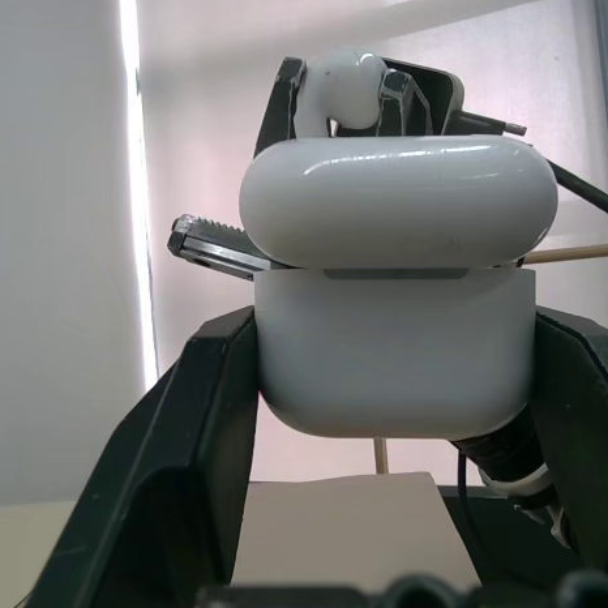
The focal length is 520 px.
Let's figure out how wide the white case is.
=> ~28 millimeters
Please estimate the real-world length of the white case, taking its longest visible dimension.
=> ~47 millimeters
